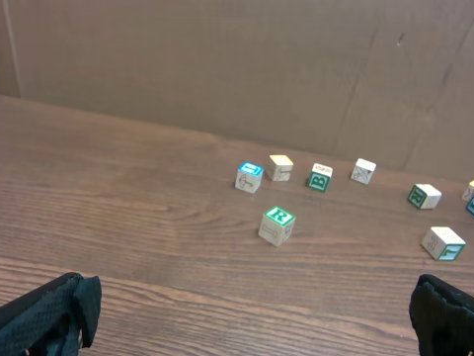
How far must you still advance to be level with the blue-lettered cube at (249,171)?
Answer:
0.338 m.
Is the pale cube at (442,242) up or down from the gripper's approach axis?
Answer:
Down.
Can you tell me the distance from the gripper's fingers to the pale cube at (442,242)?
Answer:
0.387 m.
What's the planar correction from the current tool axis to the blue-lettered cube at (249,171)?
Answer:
0.009 m right, then 0.116 m down.
